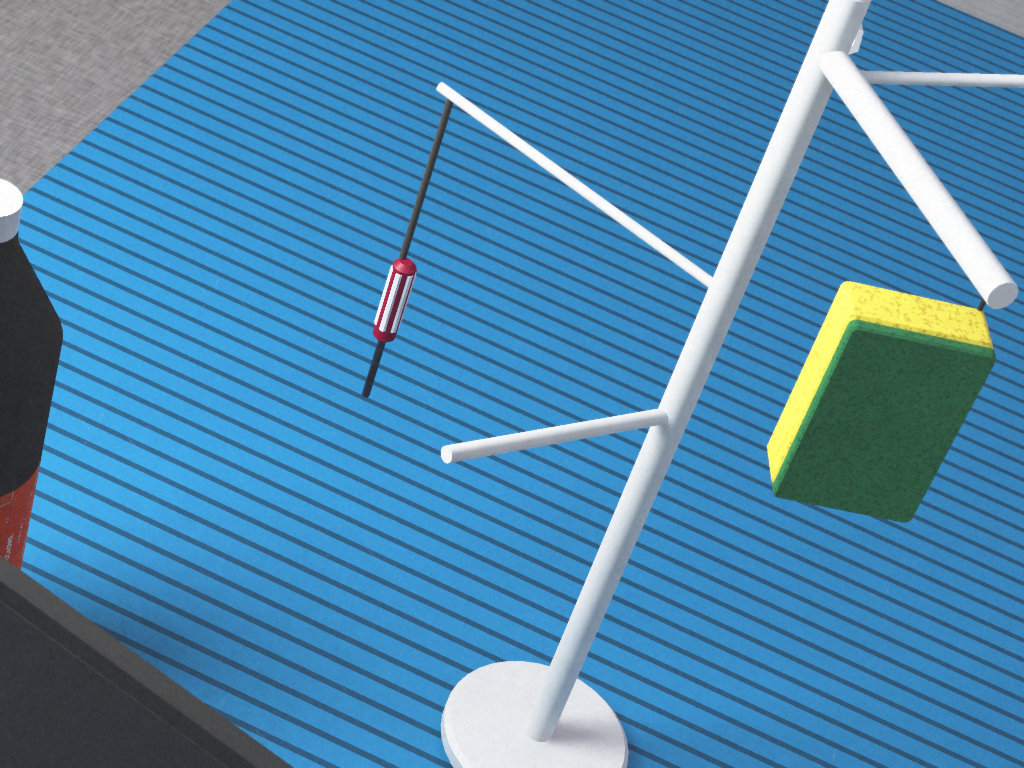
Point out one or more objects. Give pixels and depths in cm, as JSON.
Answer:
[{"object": "screwdriver", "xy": [390, 312], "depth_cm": 118.1}]

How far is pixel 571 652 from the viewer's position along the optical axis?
1201 millimetres

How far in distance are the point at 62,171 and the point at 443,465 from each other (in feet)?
1.189

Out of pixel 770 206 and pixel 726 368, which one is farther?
pixel 726 368

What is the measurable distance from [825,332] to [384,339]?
388 mm

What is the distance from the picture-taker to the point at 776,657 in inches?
54.07

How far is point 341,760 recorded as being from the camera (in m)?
1.217

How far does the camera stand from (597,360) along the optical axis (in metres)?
1.551

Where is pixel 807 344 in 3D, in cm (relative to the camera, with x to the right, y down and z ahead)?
(22.0, -2.9, 163.4)

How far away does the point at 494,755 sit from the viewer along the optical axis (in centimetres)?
123.2

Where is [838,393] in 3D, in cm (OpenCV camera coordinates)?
(12.6, 0.4, 84.7)

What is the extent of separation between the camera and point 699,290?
164.9 cm

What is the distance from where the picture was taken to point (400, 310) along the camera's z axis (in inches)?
46.47

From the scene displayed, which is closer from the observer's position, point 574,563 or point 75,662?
point 75,662

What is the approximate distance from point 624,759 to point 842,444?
1.449 feet

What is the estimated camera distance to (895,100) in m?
1.950

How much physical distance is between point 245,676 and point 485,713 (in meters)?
0.138

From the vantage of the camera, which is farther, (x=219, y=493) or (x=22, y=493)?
(x=219, y=493)
